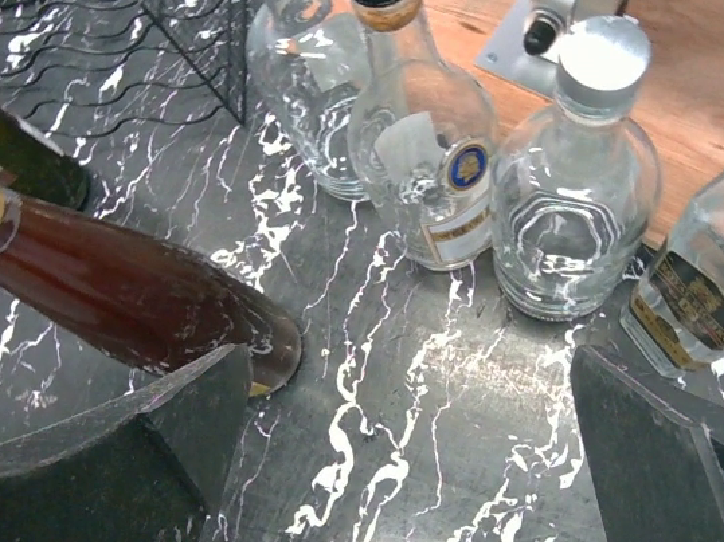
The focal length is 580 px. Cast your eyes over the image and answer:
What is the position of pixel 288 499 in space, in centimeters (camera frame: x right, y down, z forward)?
(-5.2, 16.4, 42.1)

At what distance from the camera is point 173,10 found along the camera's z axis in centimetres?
59.9

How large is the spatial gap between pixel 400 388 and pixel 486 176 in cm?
17.7

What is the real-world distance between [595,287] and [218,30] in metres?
0.438

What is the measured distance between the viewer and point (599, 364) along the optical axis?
12.2 cm

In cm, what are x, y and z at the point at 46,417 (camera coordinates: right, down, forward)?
(-25.2, 11.8, 48.9)

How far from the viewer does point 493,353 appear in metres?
0.418

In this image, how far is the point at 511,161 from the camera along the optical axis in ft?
0.980

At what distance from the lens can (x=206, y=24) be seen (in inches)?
22.89

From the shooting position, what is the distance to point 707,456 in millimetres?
75

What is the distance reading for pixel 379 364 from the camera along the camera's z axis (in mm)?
435

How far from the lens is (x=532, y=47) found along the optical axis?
42.9 cm

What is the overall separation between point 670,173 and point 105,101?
1.669 ft

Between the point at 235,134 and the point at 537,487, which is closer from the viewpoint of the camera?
the point at 537,487

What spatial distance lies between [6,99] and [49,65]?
2.13 inches

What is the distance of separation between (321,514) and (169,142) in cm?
34.9

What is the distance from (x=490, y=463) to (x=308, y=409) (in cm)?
13.9

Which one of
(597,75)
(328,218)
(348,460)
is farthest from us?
(328,218)

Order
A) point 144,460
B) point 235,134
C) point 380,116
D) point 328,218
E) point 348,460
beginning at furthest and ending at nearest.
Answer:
1. point 235,134
2. point 328,218
3. point 348,460
4. point 380,116
5. point 144,460

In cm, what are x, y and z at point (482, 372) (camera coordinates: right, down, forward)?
(8.8, 7.4, 41.5)

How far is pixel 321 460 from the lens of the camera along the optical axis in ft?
1.390

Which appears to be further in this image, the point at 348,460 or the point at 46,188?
the point at 46,188

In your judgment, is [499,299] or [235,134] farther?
[235,134]
